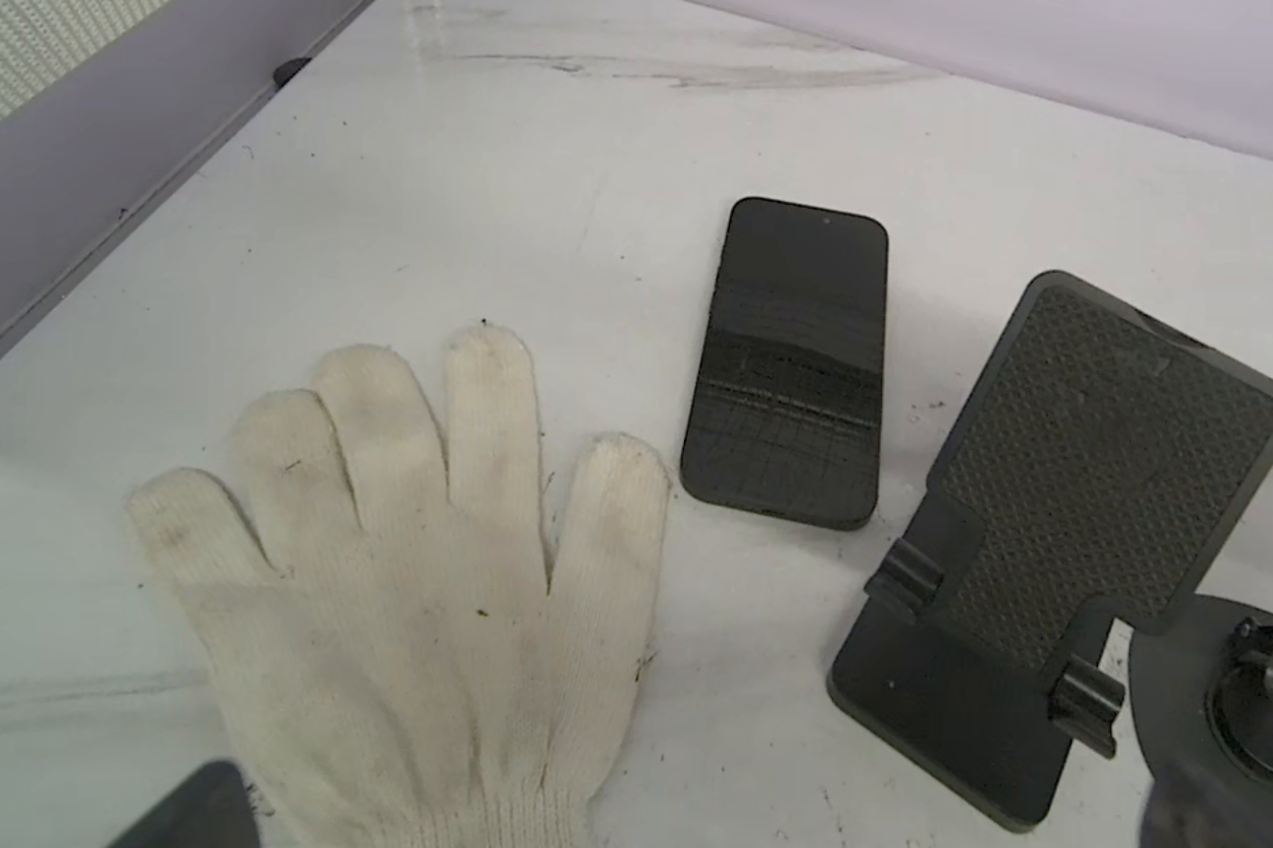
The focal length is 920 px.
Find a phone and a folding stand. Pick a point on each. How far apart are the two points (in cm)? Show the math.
Phone: pixel (779, 455), depth: about 33.7 cm
Folding stand: pixel (1114, 437), depth: about 23.9 cm
Offset across the image: about 8.3 cm
Depth offset = 33.7 - 23.9 = 9.8 cm
Distance = sqrt(offset across the image^2 + depth offset^2) = sqrt(8.3^2 + 9.8^2) = 12.8 cm
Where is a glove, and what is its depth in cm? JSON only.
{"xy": [426, 675], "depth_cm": 26.7}
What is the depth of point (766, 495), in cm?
32.4
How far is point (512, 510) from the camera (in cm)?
30.8
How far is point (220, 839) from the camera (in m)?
0.088
